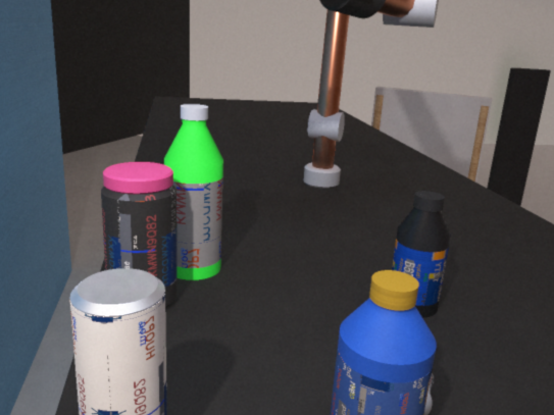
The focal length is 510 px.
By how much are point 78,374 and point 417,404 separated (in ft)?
0.692

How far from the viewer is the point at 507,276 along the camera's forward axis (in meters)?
0.654

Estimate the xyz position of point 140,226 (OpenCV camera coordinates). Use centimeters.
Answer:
(-12.8, 1.8, 48.7)

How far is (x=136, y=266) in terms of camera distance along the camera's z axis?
499mm

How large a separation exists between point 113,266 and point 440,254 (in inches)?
12.90

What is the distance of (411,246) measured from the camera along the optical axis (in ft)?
1.725

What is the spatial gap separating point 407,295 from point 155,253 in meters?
0.271

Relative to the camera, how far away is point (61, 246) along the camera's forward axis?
2030 millimetres

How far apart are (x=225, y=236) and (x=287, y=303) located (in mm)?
199

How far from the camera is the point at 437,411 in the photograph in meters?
0.411

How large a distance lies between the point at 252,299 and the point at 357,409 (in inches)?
9.77

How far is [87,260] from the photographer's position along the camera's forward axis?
2.318 meters

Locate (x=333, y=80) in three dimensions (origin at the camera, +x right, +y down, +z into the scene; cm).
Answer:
(10.2, -23.2, 93.0)

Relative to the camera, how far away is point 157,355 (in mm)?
308

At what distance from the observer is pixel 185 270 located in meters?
0.596

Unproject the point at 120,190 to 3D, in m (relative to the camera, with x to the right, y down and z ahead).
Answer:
(-0.144, -0.016, 0.478)

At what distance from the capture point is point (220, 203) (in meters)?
0.596
